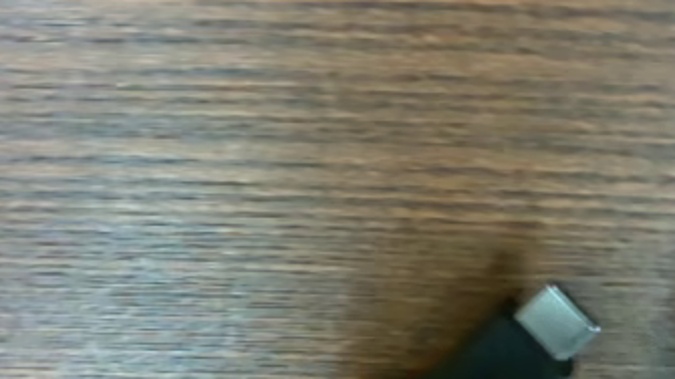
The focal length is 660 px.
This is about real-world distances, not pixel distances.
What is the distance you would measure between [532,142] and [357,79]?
0.069 feet

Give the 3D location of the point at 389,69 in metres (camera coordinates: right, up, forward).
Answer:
(0.006, 0.013, 0.072)

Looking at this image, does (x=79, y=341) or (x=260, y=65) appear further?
(x=79, y=341)

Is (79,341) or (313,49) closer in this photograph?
(313,49)

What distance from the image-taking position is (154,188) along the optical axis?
8.2 centimetres

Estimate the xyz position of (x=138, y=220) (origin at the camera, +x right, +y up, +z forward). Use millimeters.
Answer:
(-24, -4, 84)

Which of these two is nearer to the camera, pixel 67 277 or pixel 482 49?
pixel 482 49

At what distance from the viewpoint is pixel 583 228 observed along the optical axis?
77 mm

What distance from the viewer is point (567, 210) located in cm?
7.6

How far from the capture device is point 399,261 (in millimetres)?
82

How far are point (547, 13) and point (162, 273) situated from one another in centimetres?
5.7

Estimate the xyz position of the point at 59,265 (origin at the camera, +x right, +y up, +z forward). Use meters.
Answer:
(-0.035, -0.010, 0.089)

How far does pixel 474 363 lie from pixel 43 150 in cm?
5.9

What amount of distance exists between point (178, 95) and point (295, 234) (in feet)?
0.070

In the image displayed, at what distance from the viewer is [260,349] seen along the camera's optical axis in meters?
0.091

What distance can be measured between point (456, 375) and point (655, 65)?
4.6 centimetres

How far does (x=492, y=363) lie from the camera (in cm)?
8.3

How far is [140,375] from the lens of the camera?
96 mm

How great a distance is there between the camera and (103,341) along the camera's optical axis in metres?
0.094

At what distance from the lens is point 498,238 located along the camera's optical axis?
0.259 feet
